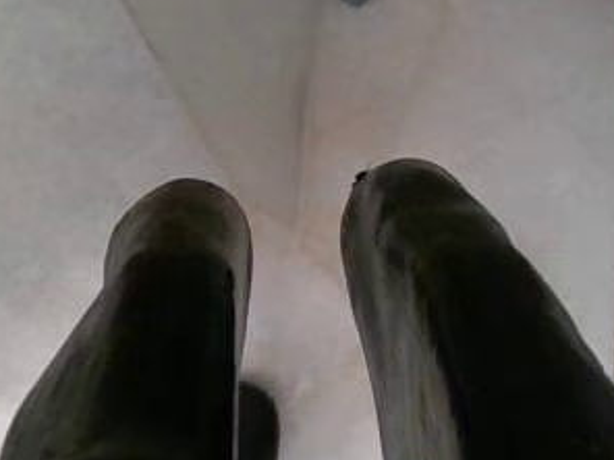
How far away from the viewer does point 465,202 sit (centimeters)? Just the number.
10.0

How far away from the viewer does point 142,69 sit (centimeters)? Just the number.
65.0

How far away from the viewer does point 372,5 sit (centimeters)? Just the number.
66.8

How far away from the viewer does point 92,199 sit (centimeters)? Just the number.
64.2

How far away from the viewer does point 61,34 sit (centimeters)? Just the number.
64.8

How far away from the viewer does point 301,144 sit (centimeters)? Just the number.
65.6

